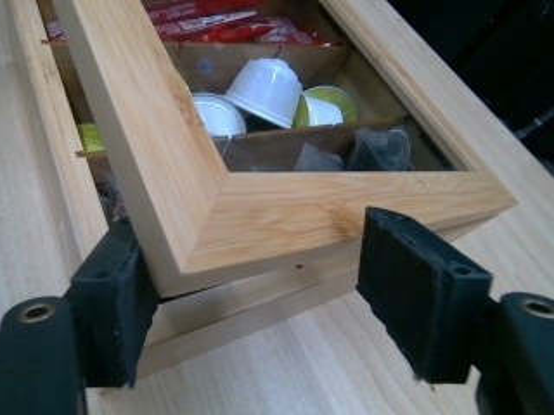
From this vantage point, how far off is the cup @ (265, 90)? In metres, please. 0.221 m
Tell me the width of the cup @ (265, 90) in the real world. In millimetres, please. 39 mm
